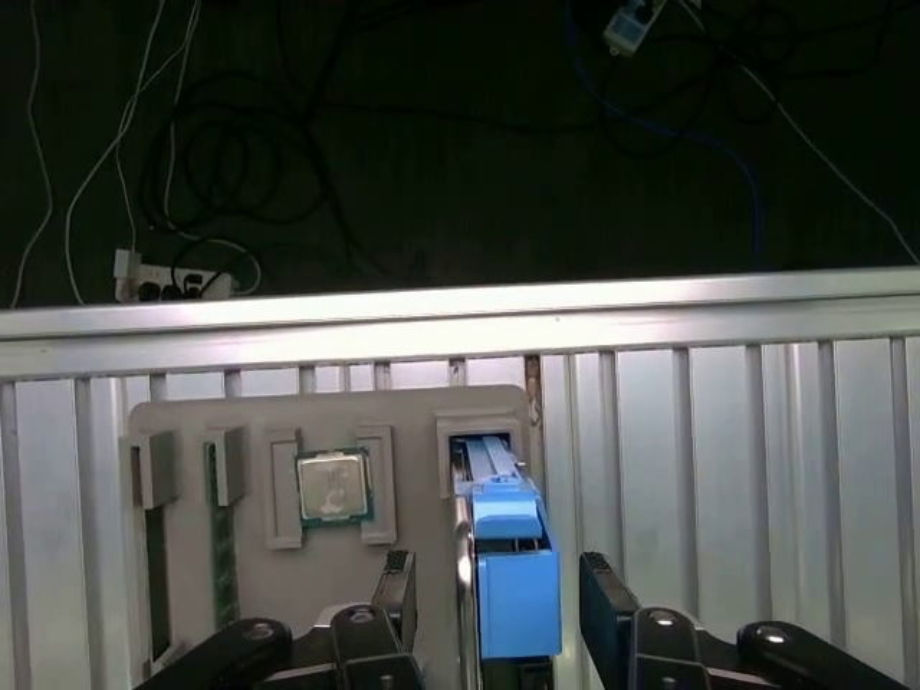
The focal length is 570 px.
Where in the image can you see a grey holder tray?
<417, 417>

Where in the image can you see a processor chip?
<334, 486>

